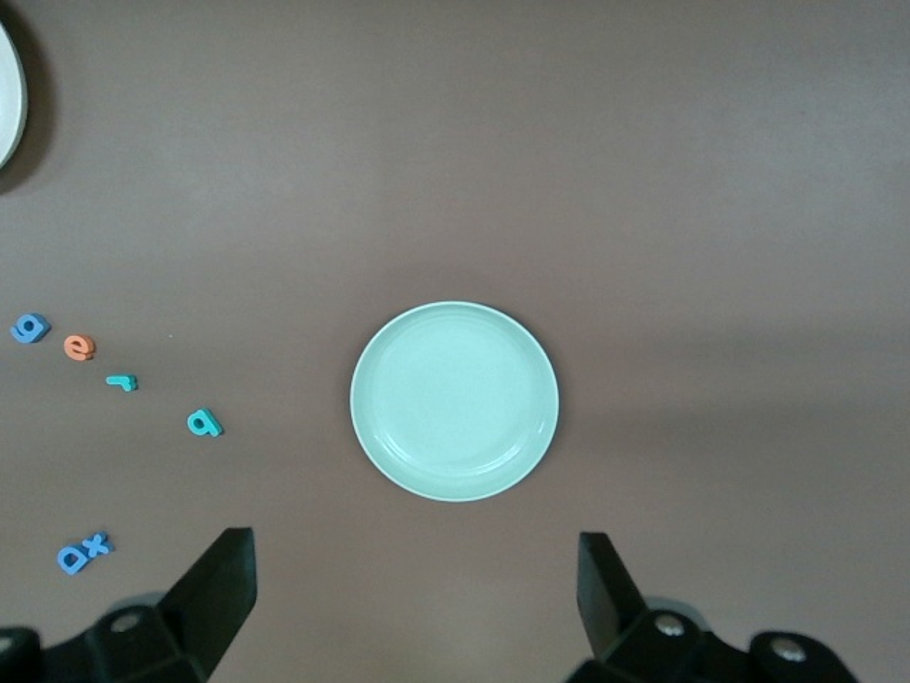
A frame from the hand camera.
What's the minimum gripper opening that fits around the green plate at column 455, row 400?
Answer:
19.9 cm.
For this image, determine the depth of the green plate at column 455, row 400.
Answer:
54.3 cm.
